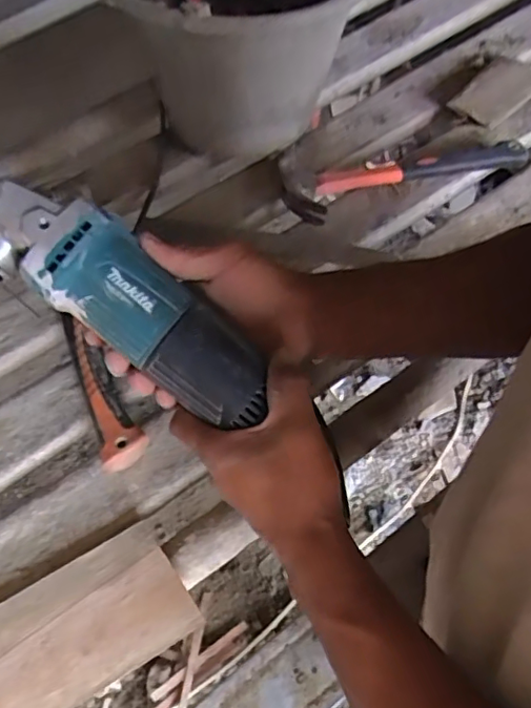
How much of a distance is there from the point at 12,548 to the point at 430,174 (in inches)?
22.54

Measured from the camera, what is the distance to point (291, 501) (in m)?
0.352

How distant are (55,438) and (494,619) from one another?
1.197ft

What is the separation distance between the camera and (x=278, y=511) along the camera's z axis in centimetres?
35.5

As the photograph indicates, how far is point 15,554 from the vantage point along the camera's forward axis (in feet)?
1.458

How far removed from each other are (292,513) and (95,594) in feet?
0.601

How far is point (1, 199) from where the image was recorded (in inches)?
14.38

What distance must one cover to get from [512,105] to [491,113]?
3.0cm

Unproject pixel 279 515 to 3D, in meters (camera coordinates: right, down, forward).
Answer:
(0.008, 0.099, 0.354)

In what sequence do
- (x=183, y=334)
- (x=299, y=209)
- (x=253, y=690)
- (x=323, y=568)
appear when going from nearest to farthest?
(x=323, y=568)
(x=183, y=334)
(x=253, y=690)
(x=299, y=209)

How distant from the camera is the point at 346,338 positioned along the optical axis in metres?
0.430

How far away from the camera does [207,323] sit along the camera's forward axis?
0.386 metres

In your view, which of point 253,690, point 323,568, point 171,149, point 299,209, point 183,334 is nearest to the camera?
point 323,568

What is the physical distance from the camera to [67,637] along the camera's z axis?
0.399m

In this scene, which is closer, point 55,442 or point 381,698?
point 381,698

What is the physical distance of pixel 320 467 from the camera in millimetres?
361

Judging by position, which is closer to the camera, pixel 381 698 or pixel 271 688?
pixel 381 698

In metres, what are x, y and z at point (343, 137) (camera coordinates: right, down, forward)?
(0.086, -0.245, 0.744)

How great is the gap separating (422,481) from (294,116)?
104.0cm

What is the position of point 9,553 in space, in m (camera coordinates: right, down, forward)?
(-0.208, 0.162, 0.445)

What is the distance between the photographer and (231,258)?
40.4 centimetres

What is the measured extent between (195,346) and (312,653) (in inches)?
11.65
